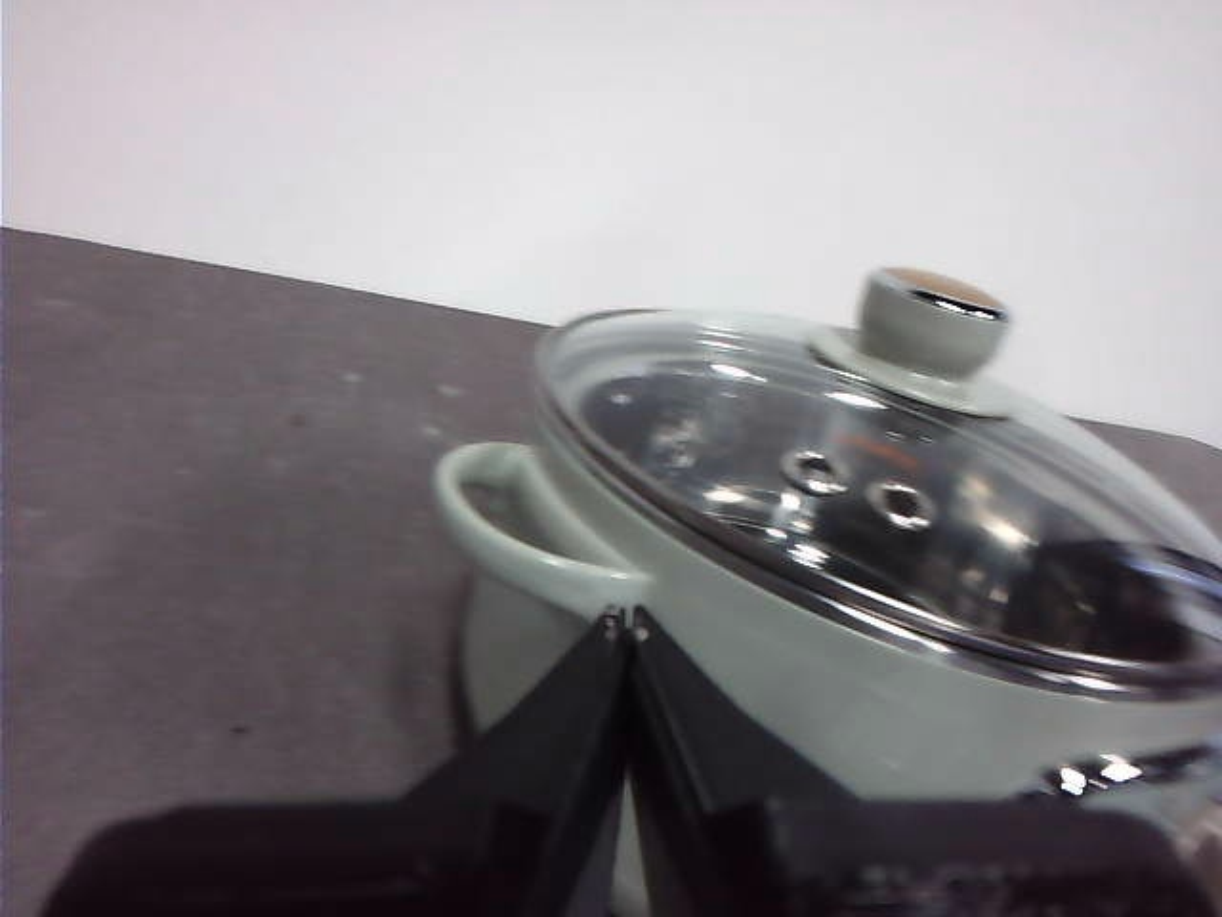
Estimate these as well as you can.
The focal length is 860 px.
The span of the lid knob at pixel (x=927, y=323) from edge to edge is 4.3cm.
